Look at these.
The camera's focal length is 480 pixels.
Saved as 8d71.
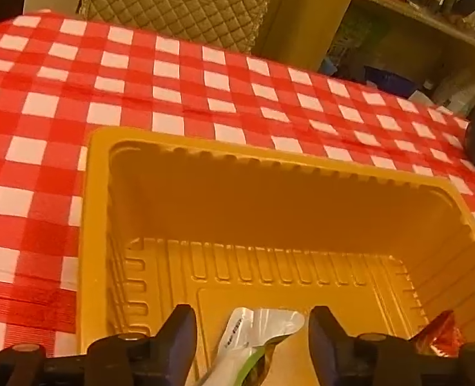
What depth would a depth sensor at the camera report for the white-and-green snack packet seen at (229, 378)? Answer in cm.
22.3 centimeters
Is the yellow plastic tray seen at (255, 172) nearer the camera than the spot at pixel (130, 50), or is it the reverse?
the yellow plastic tray seen at (255, 172)
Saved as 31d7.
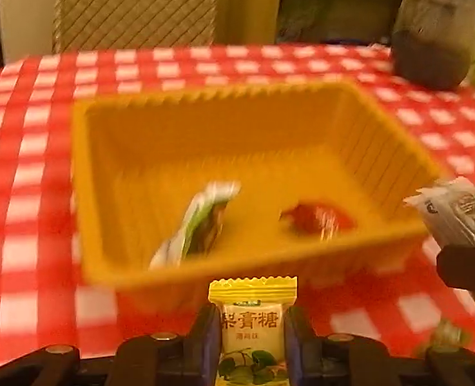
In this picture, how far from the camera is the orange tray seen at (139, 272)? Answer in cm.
25.2 centimeters
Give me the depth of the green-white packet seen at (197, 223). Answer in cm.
34.2 centimeters
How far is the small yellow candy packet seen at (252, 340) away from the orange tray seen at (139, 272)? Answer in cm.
12.6 centimeters
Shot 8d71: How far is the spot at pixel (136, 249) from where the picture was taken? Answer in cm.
29.7 centimeters
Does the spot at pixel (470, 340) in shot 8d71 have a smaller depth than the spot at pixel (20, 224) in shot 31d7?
yes
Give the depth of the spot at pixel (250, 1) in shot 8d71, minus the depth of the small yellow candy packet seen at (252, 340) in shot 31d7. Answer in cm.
94.3 centimeters
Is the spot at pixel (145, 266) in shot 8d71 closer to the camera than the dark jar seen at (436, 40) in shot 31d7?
yes
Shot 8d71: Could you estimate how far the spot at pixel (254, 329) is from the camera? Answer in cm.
25.6 centimeters
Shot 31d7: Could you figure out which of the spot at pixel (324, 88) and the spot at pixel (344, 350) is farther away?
the spot at pixel (324, 88)
